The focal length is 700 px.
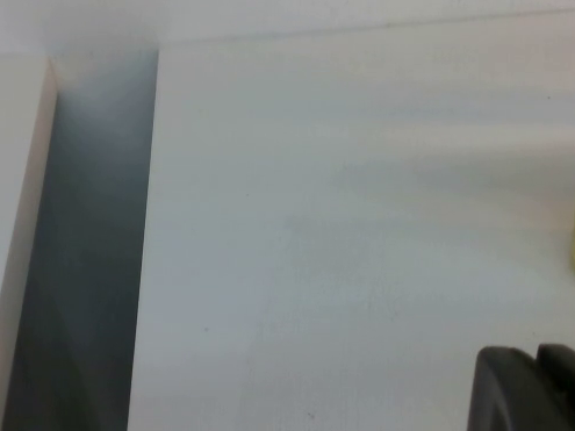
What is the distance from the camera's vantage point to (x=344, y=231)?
367 millimetres

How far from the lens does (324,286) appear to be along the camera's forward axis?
33.7cm

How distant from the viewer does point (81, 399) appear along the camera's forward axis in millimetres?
767

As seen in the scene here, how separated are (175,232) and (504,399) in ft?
0.953

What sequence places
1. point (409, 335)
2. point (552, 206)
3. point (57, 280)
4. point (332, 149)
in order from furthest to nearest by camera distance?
point (57, 280) → point (332, 149) → point (552, 206) → point (409, 335)

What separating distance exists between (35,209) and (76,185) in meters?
0.175

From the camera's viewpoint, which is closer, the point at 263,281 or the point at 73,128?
the point at 263,281

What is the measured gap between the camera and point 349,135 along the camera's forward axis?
1.439 feet

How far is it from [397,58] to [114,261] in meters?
0.322

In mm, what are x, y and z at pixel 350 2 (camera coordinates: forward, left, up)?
(542, -48, 162)

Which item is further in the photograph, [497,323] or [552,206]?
[552,206]

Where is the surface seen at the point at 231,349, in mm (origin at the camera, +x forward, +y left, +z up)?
(309, 25, -59)

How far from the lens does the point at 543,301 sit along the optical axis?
1.072 ft

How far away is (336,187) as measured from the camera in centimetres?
39.8

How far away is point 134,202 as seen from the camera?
618mm

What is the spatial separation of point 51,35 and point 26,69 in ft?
0.108

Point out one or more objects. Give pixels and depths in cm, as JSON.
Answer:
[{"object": "white table", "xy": [349, 234], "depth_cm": 36.6}]

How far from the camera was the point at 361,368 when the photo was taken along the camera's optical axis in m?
0.300
